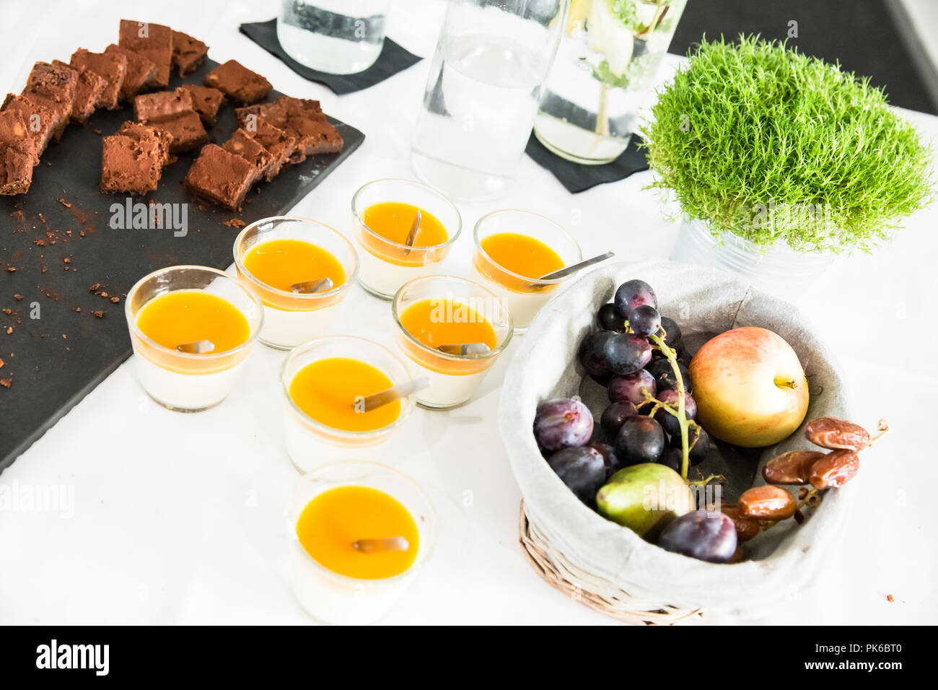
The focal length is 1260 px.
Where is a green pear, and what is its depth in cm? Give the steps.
Pixel: (644, 499)
Opposite edges: (596, 501), (693, 495)
Size in pixels = √((693 − 596)² + (501 − 495)²) = 97 px
Real size ≈ 5.4 cm
Distance = focal length × real size ÷ size in pixels = 1260 × 5.4 ÷ 97 = 70.1 cm
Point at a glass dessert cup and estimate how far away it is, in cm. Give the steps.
Pixel: (340, 587)
Opposite edges: (332, 623), (381, 465)
Size in pixels = √((381 − 332)² + (623 − 465)²) = 165 px
Real size ≈ 9.3 cm
Distance = focal length × real size ÷ size in pixels = 1260 × 9.3 ÷ 165 = 71.0 cm
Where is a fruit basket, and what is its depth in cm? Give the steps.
Pixel: (615, 546)
Opposite edges: (638, 265), (677, 620)
Size in pixels = √((677 − 638)² + (620 − 265)²) = 357 px
Real size ≈ 20.6 cm
Distance = focal length × real size ÷ size in pixels = 1260 × 20.6 ÷ 357 = 72.7 cm
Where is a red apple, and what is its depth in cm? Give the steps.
Pixel: (749, 387)
Opposite edges: (718, 335), (781, 439)
Size in pixels = √((781 − 718)² + (439 − 335)²) = 122 px
Real size ≈ 7.7 cm
Distance = focal length × real size ÷ size in pixels = 1260 × 7.7 ÷ 122 = 79.5 cm
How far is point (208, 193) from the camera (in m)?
0.938
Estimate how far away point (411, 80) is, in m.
1.159
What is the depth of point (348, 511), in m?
0.715
